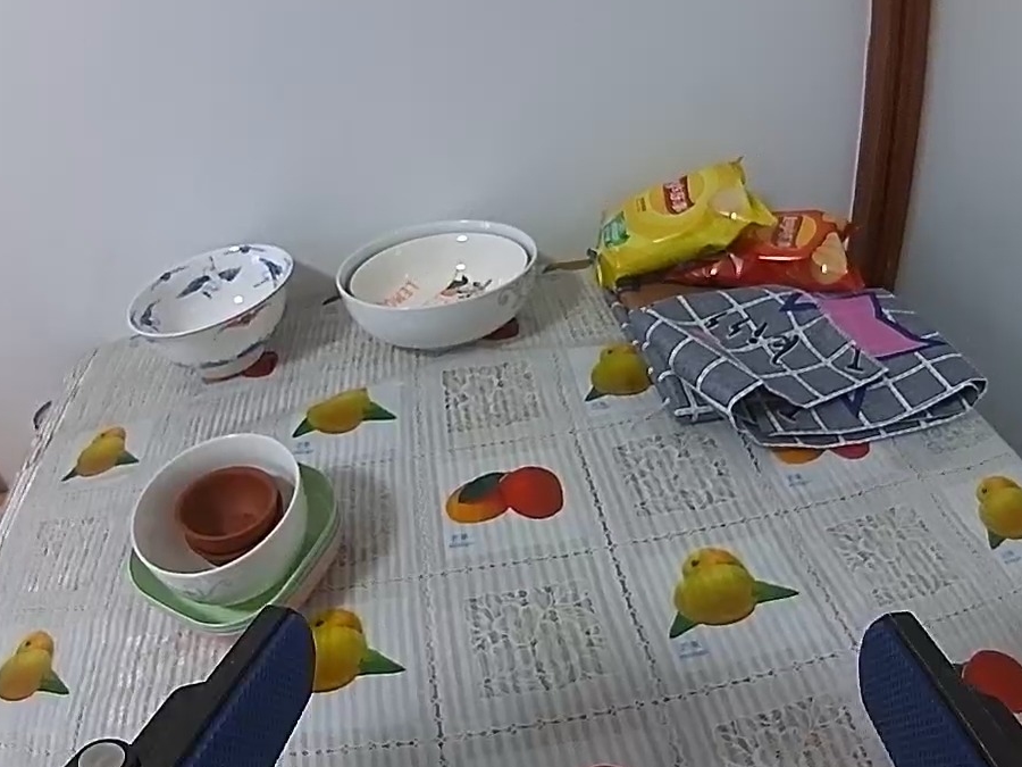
Question: is the blue-patterned bowl near [224, 338] farther from the camera than the wide white bowl near [161, 542] or closer? one word please
Answer: farther

Question: Someone wants to drag the grey checked cloth near [798, 368] to the wide white bowl near [161, 542]. Do they drag it right or left in the picture?
Answer: left

Question: What displacement of the blue-patterned bowl near [224, 338], in camera-frame left/right, up/down and forward/back, would make it coincide with the yellow snack bag near [685, 219]? Measure in cm. Use signs: + is right and up and forward.
Answer: [42.6, 12.3, 9.3]

Question: compared to the wide white bowl near [161, 542], is the grey checked cloth near [798, 368] closer to or farther from the camera?
Answer: farther

Question: which way does the yellow snack bag near [685, 219] move in the image to get to the wide white bowl near [161, 542], up or down?
Answer: down

